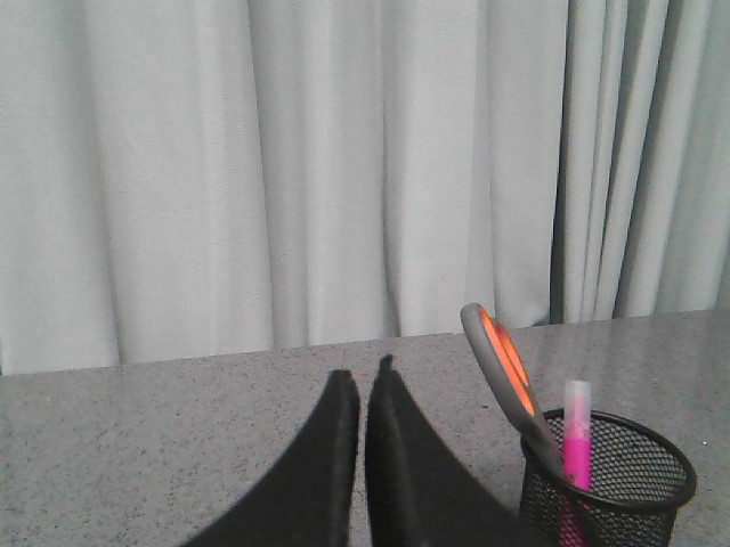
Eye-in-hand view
Along the camera's viewing axis, pixel column 622, row 442 is 339 mm out.
Depth comparison of pixel column 66, row 92 and pixel column 476, row 199: the farther is pixel column 476, row 199.
Seen from the camera, of pixel column 434, row 278 and pixel column 565, row 490 the further one is pixel column 434, row 278.
The range from the camera to pixel column 513, row 173 is 702 mm.
